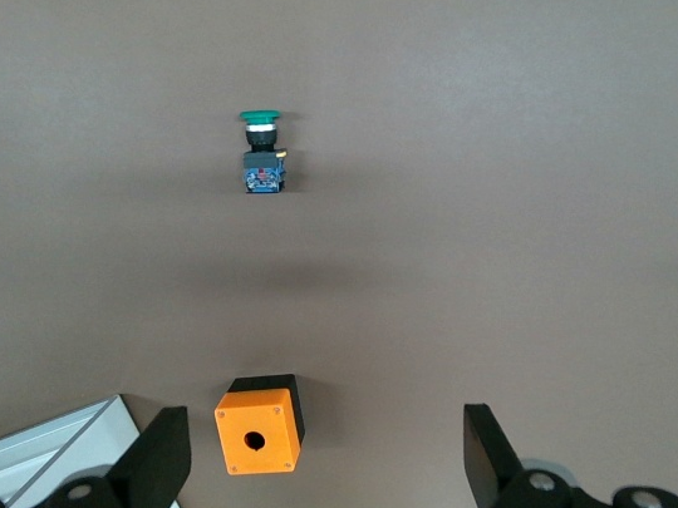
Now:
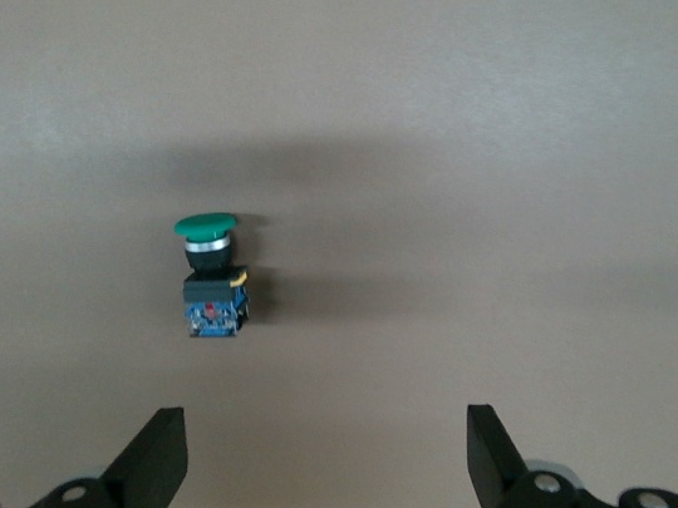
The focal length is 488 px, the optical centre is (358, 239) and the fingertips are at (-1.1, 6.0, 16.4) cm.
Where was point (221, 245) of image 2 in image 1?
[271, 128]
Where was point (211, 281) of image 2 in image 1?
[263, 153]
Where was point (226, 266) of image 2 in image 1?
[273, 146]
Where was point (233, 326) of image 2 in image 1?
[276, 186]
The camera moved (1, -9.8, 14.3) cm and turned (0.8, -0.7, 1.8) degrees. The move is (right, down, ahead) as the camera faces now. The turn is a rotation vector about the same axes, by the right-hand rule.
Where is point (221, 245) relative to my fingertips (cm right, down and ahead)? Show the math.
Same point in image 1: (271, 128)
Lens distortion: small
Corrected for the turn = (271, 128) rotated by (-0.8, 0.7, -1.8) degrees = (274, 138)
Parallax in y = 138 − 245 = -107 px
Pixels from centre = 138 − 239 = -101 px
Depth = (focal length × move down − pixels from centre × move ahead) / parallax = (488 × (-9.8) − (-101) × 14.3) / (-107) = (-4782.4 − (-1444.3)) / (-107) = -3338.1 / (-107) = 31.2 cm
Right of the camera = (x − centre x) × depth / focal length = (221 − 358) × 31.2 / 488 = -8.8 cm
Down from the camera = (y − centre y) × depth / focal length = (245 − 239) × 31.2 / 488 = 0.4 cm
From the fingertips = (right, down, depth) − fingertips = (-8.8, 0.4, 31.2) − (-1.1, 6.0, 16.4) = (-7.7, -5.6, 14.8) cm
Between the fingers? no
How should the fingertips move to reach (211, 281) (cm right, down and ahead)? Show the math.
Same point in image 1: (263, 153)
Lens distortion: small
Corrected for the turn = (263, 153) rotated by (-0.8, 0.7, -1.8) degrees = (267, 163)
Parallax in y = 163 − 281 = -118 px
Pixels from centre = 163 − 239 = -76 px
Depth = (focal length × move down − pixels from centre × move ahead) / parallax = (488 × (-9.8) − (-76) × 14.3) / (-118) = (-4782.4 − (-1086.8)) / (-118) = -3695.6 / (-118) = 31.3 cm
Right of the camera = (x − centre x) × depth / focal length = (211 − 358) × 31.3 / 488 = -9.4 cm
Down from the camera = (y − centre y) × depth / focal length = (281 − 239) × 31.3 / 488 = 2.7 cm
From the fingertips = (right, down, depth) − fingertips = (-9.4, 2.7, 31.3) − (-1.1, 6.0, 16.4) = (-8.3, -3.3, 14.9) cm
Between the fingers? no
